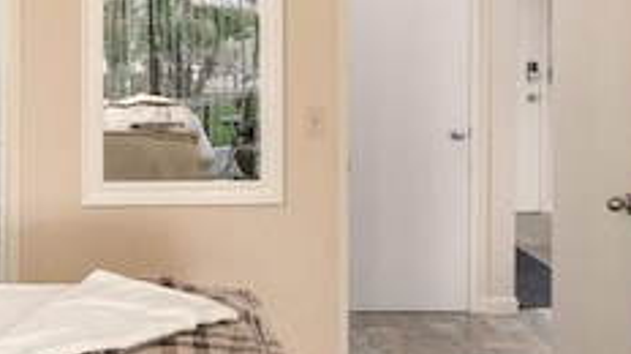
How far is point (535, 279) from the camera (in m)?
4.994
